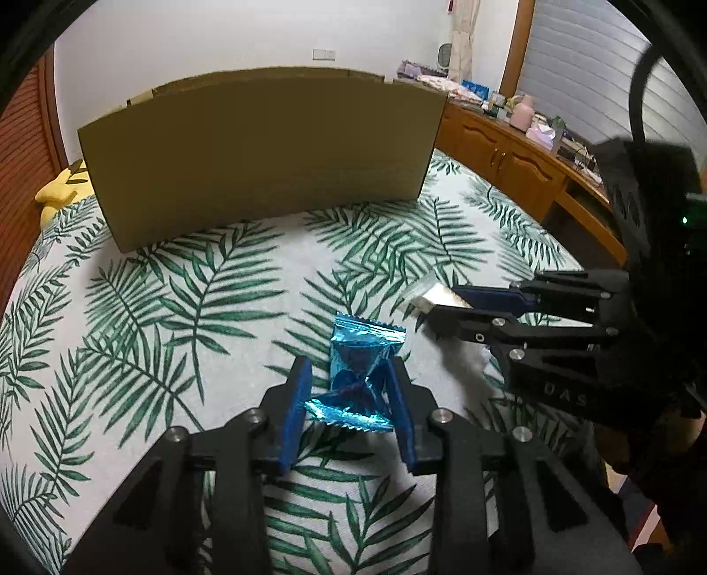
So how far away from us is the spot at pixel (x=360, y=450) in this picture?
About 118 millimeters.
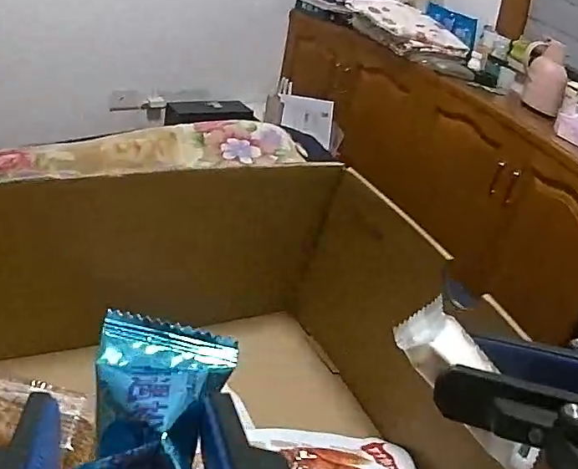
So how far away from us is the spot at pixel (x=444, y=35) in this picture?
About 1707 millimeters.
